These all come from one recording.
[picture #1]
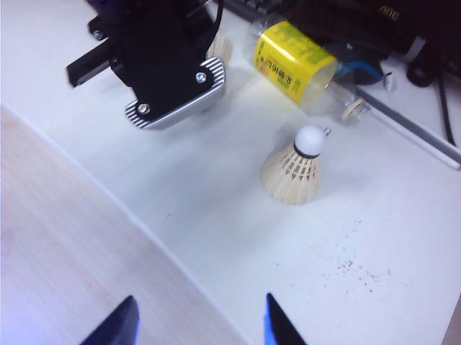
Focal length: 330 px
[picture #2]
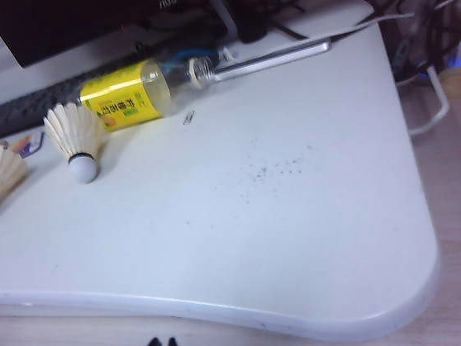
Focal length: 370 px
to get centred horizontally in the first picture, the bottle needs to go left.
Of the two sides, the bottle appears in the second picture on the left.
